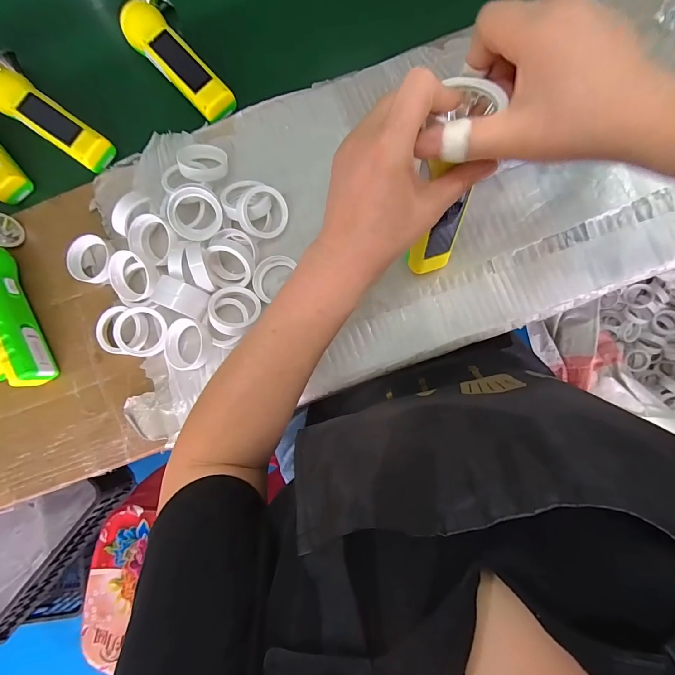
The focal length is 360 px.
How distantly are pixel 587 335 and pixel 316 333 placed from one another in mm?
738

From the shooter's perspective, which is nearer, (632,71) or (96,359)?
(632,71)

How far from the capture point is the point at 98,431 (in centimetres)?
39.3

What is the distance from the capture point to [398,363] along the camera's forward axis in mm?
376

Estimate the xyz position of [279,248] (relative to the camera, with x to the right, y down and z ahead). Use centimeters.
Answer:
(-6.5, -9.9, 40.6)

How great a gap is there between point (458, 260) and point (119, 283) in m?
0.360

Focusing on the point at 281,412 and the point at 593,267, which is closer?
the point at 281,412

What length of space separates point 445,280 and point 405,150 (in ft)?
0.596

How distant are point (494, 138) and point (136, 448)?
1.389 ft

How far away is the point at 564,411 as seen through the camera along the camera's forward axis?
22.3 cm

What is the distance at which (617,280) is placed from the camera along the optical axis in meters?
0.362

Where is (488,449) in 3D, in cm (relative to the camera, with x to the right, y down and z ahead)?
(8.1, 6.0, 19.5)

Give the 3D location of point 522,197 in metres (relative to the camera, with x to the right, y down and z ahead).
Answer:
(0.192, -0.146, 0.378)

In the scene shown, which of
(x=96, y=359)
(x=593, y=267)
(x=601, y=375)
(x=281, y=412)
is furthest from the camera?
(x=601, y=375)

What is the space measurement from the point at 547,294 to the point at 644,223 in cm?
11.8

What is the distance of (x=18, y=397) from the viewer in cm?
38.9

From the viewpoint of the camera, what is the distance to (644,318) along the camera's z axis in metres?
0.815

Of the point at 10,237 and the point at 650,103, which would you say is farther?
the point at 10,237

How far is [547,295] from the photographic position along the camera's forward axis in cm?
36.6

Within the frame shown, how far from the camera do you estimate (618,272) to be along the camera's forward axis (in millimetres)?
361

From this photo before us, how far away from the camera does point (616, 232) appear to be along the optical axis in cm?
36.3

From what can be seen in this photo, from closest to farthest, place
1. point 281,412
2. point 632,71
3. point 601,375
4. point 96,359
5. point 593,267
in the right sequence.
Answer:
point 632,71, point 281,412, point 593,267, point 96,359, point 601,375

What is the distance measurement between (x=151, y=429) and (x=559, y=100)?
434mm
